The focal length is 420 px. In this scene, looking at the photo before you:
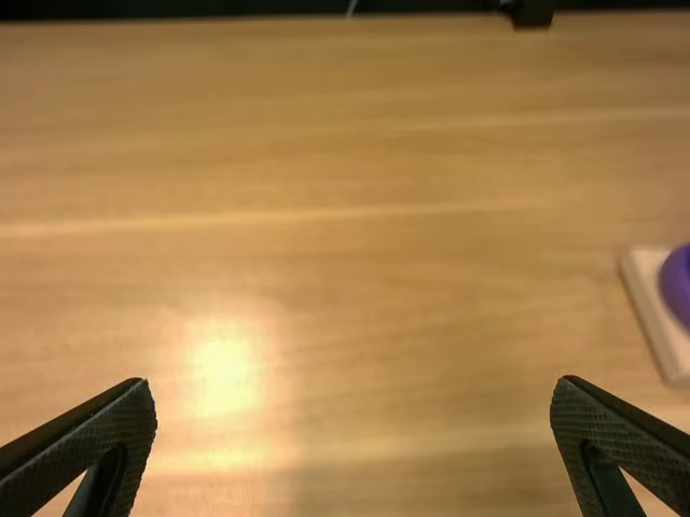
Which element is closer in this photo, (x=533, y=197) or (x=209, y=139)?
(x=533, y=197)

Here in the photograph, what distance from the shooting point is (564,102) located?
0.41 metres

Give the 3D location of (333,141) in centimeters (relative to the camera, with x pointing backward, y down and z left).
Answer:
(-36.2, -9.8, 1.3)

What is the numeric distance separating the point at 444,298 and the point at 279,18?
44.2 centimetres

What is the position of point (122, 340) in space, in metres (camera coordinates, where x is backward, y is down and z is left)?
(-0.239, 0.048, 0.129)

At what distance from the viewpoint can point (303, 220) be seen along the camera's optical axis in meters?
0.30

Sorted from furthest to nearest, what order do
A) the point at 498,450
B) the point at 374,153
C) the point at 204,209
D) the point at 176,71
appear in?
the point at 176,71, the point at 374,153, the point at 204,209, the point at 498,450

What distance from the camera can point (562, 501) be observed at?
0.621 feet

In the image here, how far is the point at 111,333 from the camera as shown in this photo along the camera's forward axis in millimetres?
242

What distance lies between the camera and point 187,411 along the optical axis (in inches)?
8.41

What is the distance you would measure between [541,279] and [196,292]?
0.22m

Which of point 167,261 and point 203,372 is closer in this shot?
point 203,372

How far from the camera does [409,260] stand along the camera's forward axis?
279 mm

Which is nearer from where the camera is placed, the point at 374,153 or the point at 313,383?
the point at 313,383

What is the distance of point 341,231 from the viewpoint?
0.29m

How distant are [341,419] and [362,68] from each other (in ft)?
1.20

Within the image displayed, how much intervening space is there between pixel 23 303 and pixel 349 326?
0.20m

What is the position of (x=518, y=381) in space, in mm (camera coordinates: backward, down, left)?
(-226, 68, -91)

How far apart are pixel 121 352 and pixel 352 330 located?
130mm

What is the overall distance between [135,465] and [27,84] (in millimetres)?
492

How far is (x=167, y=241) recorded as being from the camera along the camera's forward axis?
0.942ft

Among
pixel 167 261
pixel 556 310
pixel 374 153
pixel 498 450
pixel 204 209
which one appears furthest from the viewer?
pixel 374 153

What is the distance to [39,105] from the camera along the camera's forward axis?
0.39m
